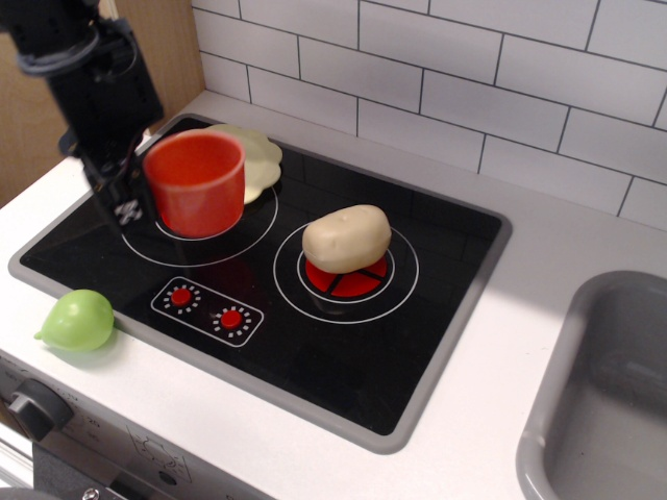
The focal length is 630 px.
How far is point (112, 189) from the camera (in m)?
0.337
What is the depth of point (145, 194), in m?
0.359
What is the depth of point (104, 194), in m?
0.337
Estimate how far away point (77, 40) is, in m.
0.290
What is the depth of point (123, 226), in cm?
36.2
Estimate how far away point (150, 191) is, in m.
0.350
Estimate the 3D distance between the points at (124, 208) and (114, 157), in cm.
2.6
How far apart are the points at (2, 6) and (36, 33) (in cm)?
1.7
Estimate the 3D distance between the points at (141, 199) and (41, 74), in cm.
9.1
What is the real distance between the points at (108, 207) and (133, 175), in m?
0.024
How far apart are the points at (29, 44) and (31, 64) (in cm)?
0.9
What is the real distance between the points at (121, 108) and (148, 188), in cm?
4.6
